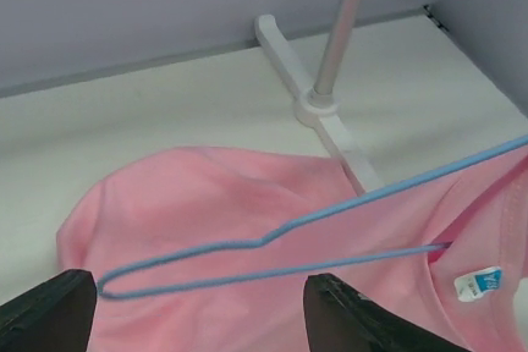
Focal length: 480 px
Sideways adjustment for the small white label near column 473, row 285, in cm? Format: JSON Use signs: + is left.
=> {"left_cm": -16.3}
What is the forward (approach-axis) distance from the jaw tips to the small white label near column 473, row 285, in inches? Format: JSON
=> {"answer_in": 3.0}
